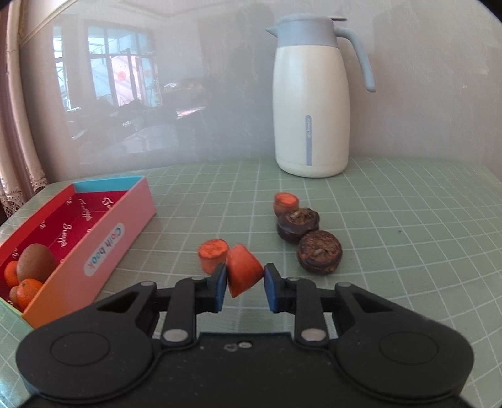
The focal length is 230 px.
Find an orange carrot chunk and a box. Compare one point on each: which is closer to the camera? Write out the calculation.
Orange carrot chunk: pixel (213, 251), depth ≈ 20.5 cm
Box: pixel (82, 218), depth ≈ 31.7 cm
Depths: 20.5 < 31.7
Closer to the camera: orange carrot chunk
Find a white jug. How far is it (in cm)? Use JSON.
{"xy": [311, 85], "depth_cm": 28.4}
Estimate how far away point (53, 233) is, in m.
0.268
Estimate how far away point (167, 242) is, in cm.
25.7
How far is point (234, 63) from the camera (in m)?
0.384
